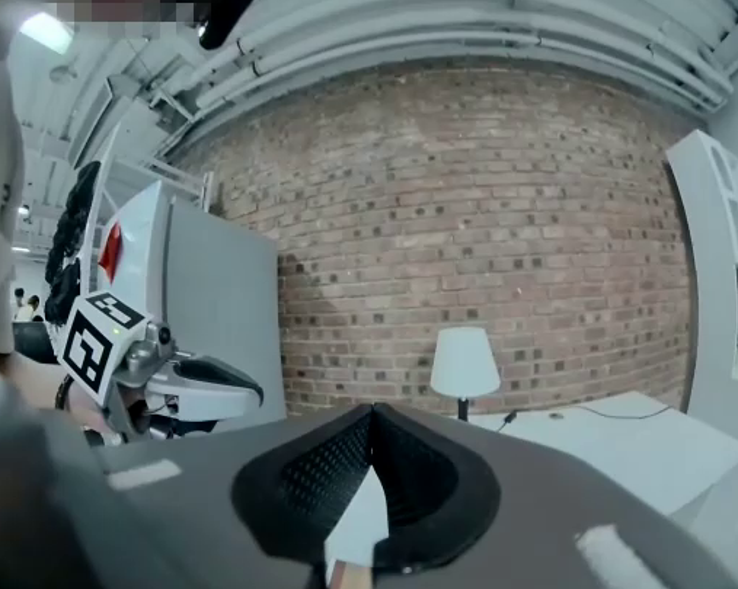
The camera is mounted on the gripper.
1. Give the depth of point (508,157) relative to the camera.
Relative to the camera, point (508,157) sits at a depth of 0.748 meters.
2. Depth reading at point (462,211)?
The distance between the lens and point (462,211) is 0.798 meters.
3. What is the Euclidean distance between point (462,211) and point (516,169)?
A string stretched from point (462,211) to point (516,169) would measure 0.317 meters.
